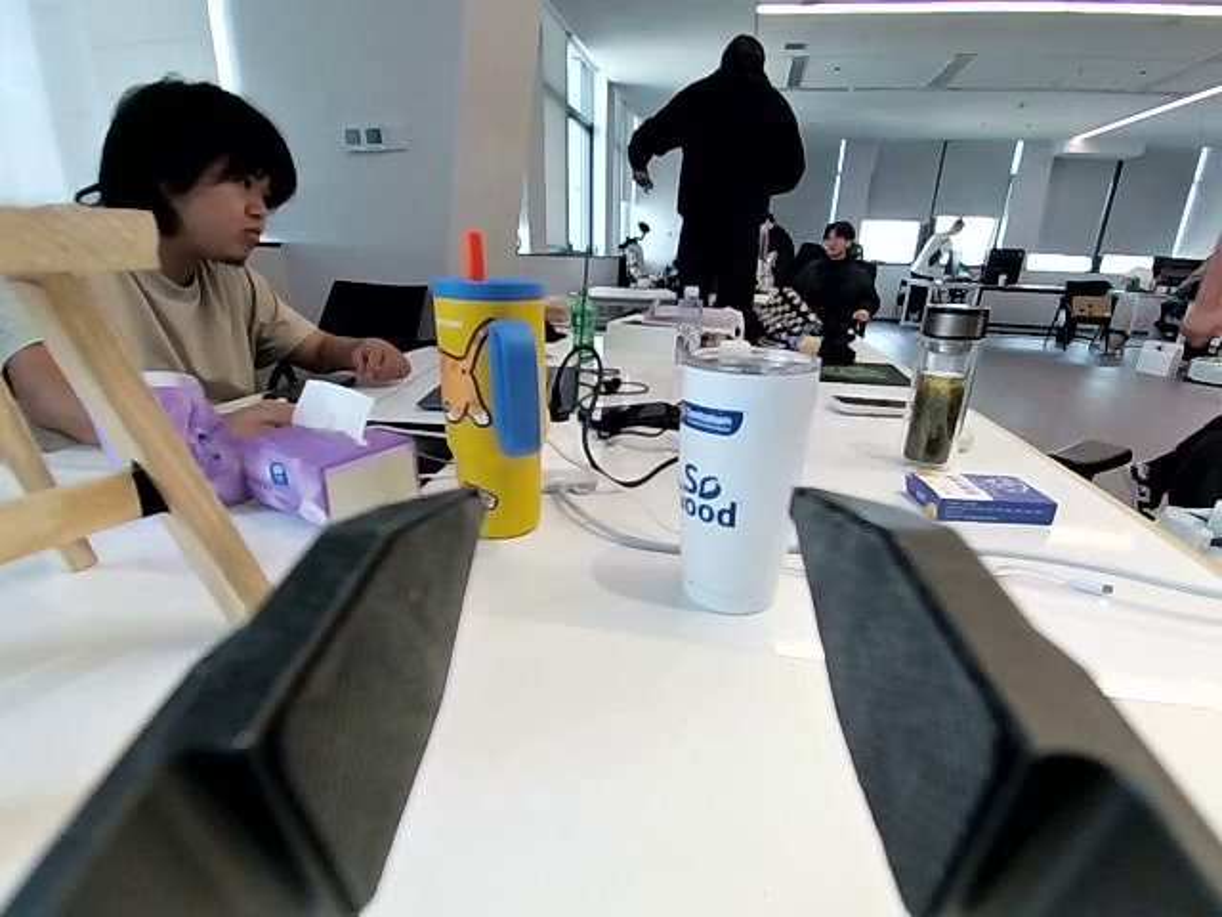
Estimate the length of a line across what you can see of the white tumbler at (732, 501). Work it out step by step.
Actual size ≈ 17.5 cm
Endpoints: (716, 613), (754, 348)
Size in the image = sqrt((754 - 716)^2 + (613 - 348)^2) = 268 px
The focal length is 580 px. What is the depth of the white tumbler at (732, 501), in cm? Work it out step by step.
Distance from the camera = focal length * actual size / size in the image = 580 * 17.5 / 268 = 37.9 cm
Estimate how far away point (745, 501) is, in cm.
35.4
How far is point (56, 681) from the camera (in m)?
0.314
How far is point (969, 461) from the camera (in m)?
0.707
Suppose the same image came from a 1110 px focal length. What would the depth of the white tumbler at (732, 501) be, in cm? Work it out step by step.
Distance from the camera = focal length * actual size / size in the image = 1110 * 17.5 / 268 = 72.5 cm
